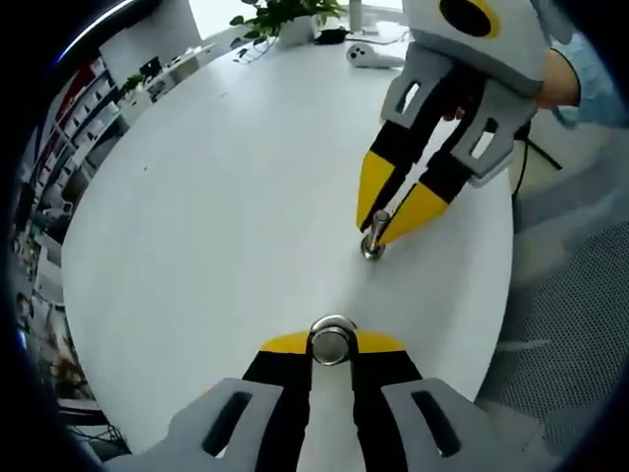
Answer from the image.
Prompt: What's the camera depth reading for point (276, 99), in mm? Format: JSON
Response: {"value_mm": 314}

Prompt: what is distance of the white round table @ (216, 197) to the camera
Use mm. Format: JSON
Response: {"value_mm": 228}

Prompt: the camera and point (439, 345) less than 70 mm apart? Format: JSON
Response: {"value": false}

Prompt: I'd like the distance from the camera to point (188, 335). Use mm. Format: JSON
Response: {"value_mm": 163}

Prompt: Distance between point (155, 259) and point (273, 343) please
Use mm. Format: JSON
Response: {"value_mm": 228}

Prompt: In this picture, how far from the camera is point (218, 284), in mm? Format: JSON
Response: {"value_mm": 183}

